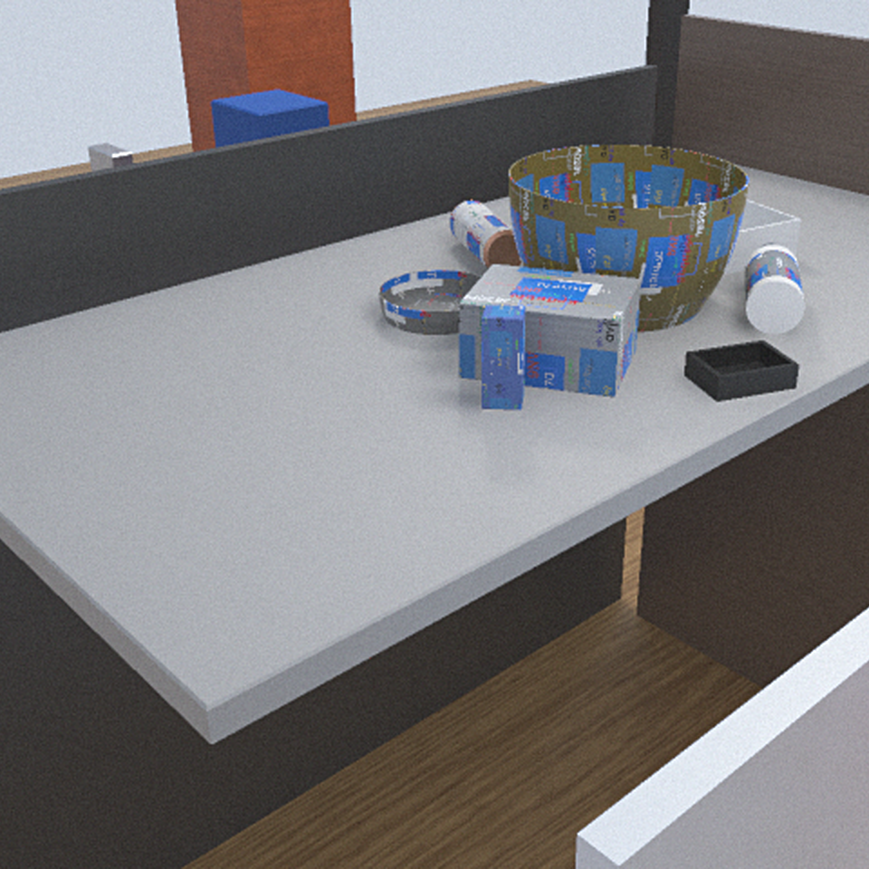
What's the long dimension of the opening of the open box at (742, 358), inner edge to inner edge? About 3in.
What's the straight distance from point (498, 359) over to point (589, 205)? About 8in.
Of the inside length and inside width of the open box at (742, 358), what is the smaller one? About 2in.
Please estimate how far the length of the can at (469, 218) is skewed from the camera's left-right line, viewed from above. About 73 deg.
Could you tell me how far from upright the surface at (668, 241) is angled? About 5 deg.
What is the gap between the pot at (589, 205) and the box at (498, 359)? About 6in.
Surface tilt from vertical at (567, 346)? About 0 deg.
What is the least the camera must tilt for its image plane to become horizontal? About 62 deg.
